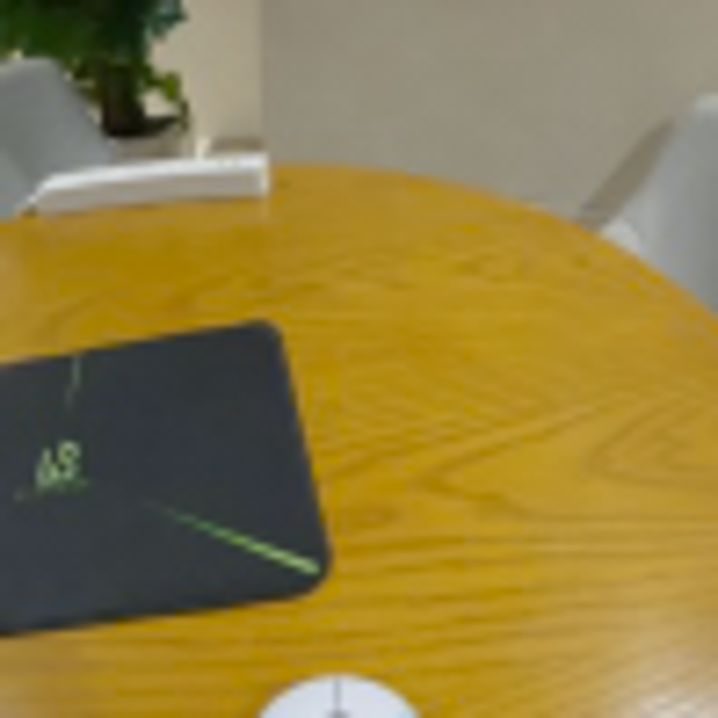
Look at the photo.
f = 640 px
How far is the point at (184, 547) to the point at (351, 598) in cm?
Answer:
About 7.5 cm apart.
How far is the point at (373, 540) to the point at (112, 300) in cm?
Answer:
About 27.9 cm apart.
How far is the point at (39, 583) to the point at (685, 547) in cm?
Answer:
About 29.6 cm apart.
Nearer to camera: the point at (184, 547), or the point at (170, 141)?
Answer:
Looks like the point at (184, 547).
